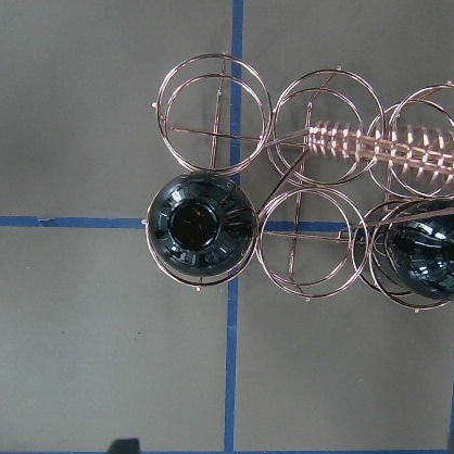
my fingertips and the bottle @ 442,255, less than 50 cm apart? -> yes
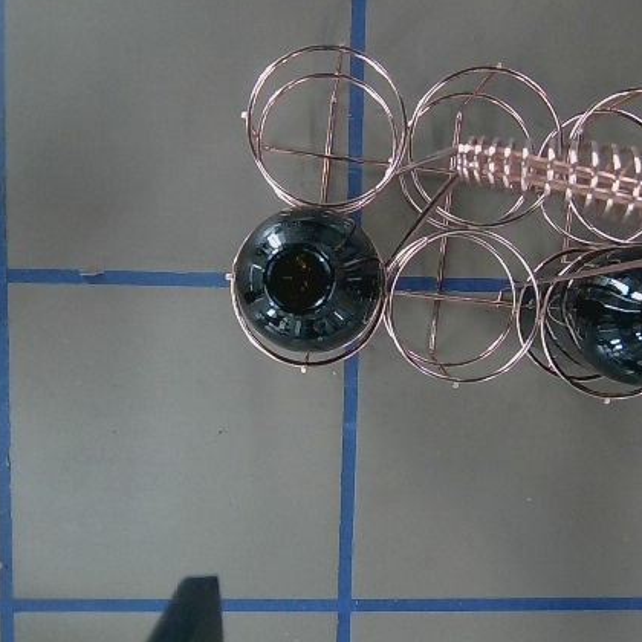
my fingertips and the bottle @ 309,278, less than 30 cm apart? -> yes
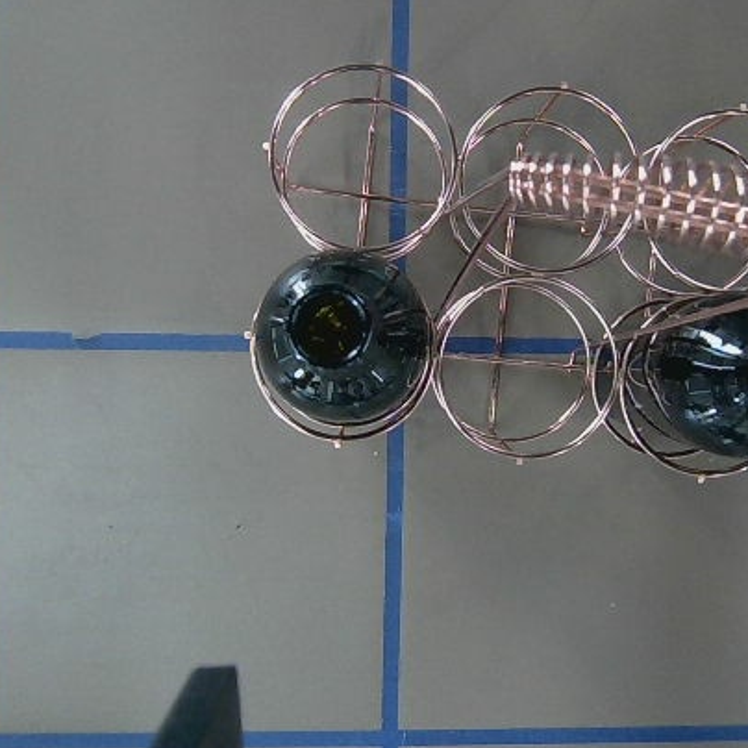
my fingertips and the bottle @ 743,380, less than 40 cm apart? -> yes
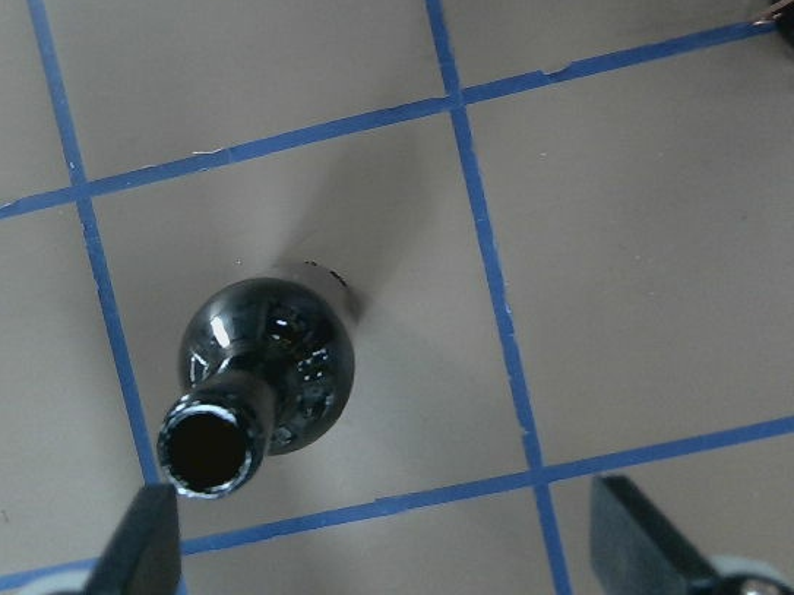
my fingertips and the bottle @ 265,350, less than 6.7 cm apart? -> no
